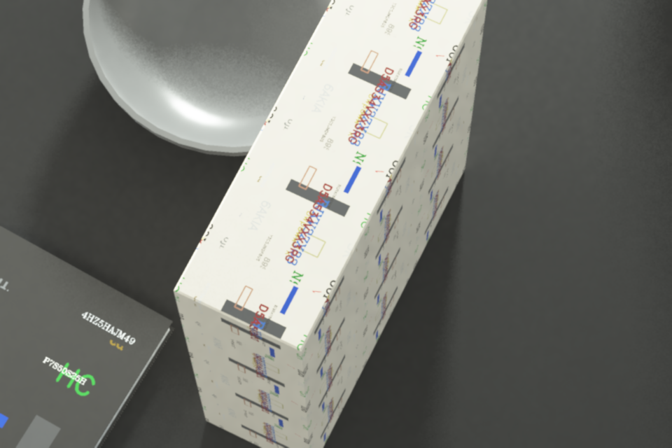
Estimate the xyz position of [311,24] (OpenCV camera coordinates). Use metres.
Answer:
(-0.013, -0.103, 1.145)

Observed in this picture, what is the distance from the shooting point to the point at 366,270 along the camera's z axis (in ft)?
3.107

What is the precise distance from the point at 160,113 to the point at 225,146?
2.06 inches

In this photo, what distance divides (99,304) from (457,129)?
201mm

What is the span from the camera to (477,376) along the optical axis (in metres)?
1.085

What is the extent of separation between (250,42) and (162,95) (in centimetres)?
5.5

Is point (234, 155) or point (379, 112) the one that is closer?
point (379, 112)

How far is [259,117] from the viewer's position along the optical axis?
112.6 centimetres

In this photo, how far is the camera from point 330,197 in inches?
35.25

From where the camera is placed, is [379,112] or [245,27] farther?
[245,27]

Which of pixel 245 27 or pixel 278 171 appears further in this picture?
pixel 245 27

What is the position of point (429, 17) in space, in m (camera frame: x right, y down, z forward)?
(0.039, -0.086, 0.922)

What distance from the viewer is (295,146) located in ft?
2.962

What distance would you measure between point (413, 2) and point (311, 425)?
20.4 centimetres

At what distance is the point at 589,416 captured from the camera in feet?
3.537

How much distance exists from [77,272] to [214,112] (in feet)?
0.363

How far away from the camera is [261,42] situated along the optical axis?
114.2 centimetres

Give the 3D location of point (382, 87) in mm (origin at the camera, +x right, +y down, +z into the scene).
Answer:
(19, -56, 911)

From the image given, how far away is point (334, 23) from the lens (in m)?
0.921

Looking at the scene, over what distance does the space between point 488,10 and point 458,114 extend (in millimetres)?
158

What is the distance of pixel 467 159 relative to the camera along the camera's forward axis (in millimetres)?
1124
